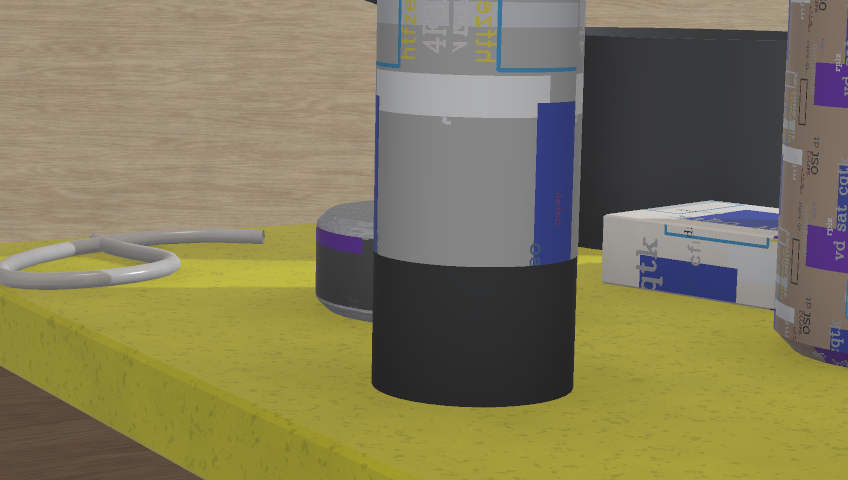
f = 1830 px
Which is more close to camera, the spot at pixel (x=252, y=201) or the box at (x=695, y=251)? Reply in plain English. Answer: The spot at pixel (x=252, y=201) and the box at (x=695, y=251) differ in depth, and the closer of them is the box at (x=695, y=251).
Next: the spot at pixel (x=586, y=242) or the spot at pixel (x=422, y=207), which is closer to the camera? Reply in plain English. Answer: From the camera's viewpoint, the closer of the spot at pixel (x=586, y=242) and the spot at pixel (x=422, y=207) is the spot at pixel (x=422, y=207).
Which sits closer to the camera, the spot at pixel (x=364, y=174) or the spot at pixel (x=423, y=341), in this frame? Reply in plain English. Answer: Of the spot at pixel (x=364, y=174) and the spot at pixel (x=423, y=341), nearest the camera position is the spot at pixel (x=423, y=341).
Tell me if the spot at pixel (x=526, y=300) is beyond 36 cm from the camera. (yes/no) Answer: yes
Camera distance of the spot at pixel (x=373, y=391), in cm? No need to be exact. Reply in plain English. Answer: From where the picture was taken, the spot at pixel (x=373, y=391) is about 53 cm away.
